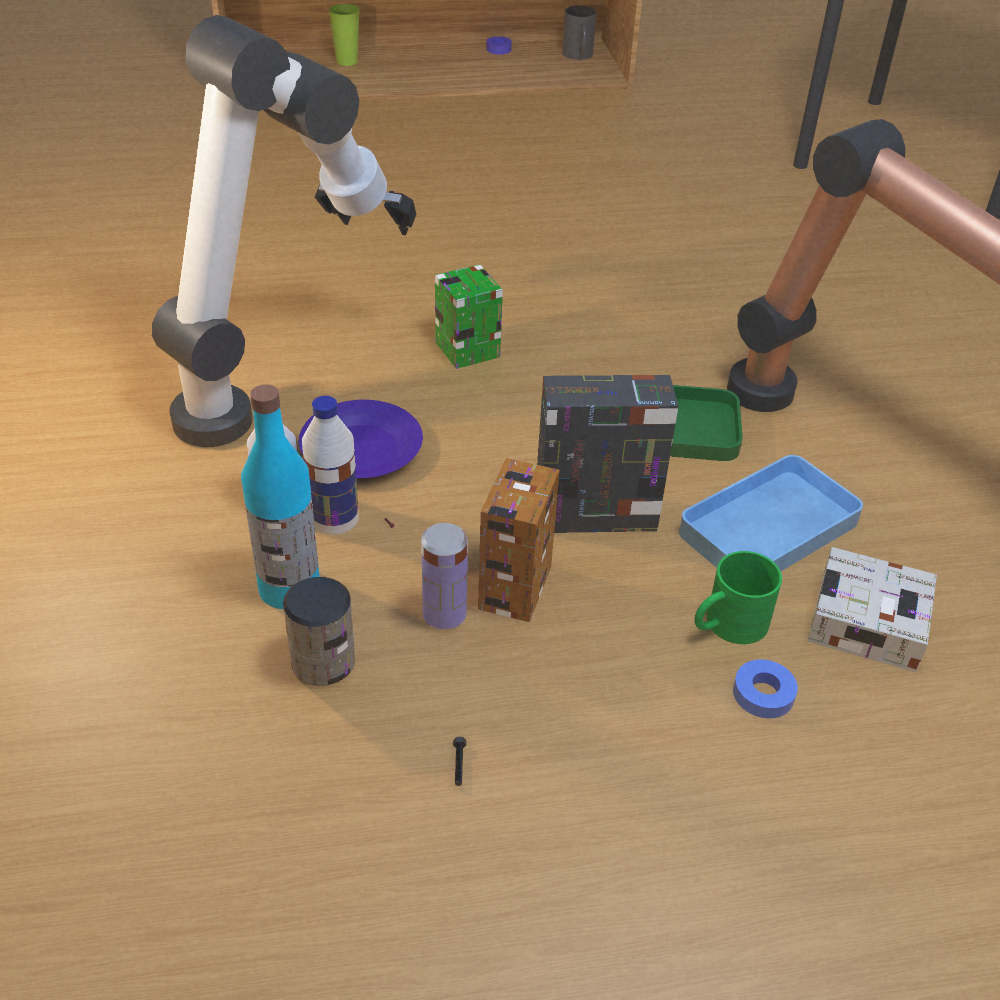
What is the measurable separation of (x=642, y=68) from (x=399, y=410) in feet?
4.509

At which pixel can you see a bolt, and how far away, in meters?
(459, 747), 1.288 meters

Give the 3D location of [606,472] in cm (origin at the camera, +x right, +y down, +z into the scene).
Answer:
(13.4, -3.4, 148.6)

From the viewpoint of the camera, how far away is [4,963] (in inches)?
43.49

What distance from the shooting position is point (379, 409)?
1.709 m

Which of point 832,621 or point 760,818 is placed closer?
point 760,818

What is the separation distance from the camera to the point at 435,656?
1393 millimetres

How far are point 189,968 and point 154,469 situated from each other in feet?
2.386

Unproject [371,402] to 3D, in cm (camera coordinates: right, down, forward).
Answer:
(-18.6, -14.1, 171.4)

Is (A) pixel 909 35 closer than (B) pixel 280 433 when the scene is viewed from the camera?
No

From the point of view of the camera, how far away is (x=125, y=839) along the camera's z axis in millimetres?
1204

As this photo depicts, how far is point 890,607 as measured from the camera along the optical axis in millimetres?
1404

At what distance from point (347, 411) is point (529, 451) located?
0.270 metres

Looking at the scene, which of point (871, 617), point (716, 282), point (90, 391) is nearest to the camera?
point (871, 617)

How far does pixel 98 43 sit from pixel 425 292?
127.0 cm

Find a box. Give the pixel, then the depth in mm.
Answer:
[517,539], 1350 mm

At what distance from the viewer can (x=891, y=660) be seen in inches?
55.07

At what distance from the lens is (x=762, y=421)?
174.2 centimetres

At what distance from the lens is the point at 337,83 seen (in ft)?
4.723
